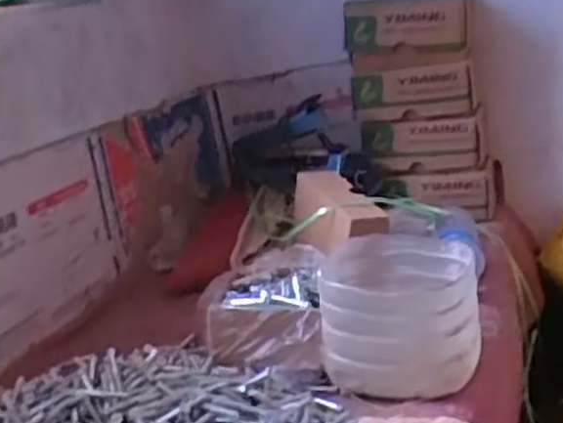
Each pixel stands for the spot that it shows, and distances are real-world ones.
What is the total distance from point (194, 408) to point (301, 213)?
1.347ft

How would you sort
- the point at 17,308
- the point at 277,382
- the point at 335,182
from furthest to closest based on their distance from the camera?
the point at 335,182, the point at 17,308, the point at 277,382

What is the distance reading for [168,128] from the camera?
4.012 feet

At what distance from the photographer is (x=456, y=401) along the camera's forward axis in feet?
2.331

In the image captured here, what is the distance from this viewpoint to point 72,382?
29.21 inches

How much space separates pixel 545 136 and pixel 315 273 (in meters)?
0.543

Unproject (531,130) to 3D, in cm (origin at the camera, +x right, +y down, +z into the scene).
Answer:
(40.0, -13.0, 121.9)

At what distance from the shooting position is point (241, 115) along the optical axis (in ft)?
4.424

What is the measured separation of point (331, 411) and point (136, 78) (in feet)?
2.276

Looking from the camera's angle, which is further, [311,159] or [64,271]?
[311,159]

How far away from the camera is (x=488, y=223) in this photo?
1.127 m

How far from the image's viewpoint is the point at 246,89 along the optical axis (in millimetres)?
1310

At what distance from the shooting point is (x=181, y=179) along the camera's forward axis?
1.246 m

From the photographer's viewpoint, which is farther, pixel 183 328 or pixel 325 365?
pixel 183 328

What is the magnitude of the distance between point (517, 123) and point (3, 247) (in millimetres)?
793

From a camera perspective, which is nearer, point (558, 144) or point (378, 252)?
point (378, 252)

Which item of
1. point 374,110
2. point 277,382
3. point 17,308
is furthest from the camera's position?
point 374,110

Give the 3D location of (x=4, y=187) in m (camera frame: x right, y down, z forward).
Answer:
(-0.326, -0.029, 0.888)

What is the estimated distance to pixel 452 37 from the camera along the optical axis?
109.7 cm

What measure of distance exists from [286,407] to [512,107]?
692 mm

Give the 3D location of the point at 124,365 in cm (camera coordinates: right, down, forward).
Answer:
(-15.5, 15.3, 75.3)

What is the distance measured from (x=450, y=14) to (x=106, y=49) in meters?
0.500

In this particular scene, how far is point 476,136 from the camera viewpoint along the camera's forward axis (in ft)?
3.693
